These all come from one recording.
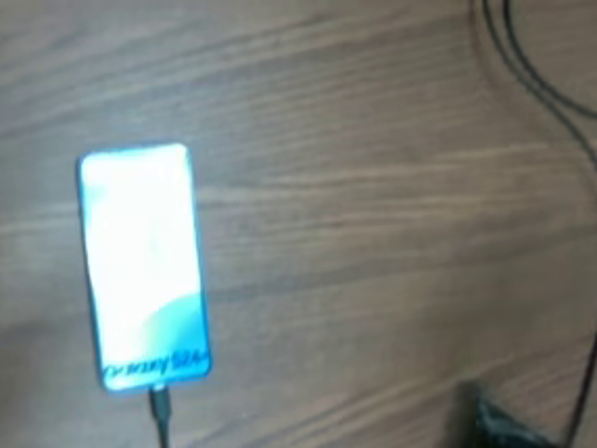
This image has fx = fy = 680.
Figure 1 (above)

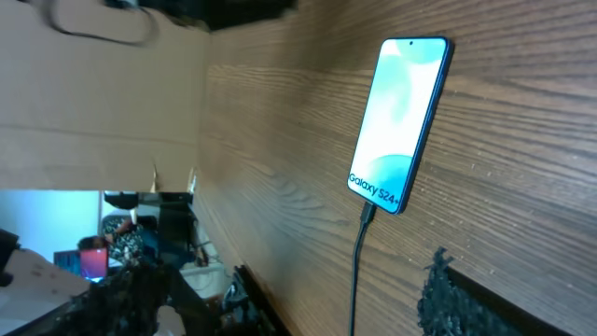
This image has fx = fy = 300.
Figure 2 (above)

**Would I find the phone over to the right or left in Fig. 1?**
left

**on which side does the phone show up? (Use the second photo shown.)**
right

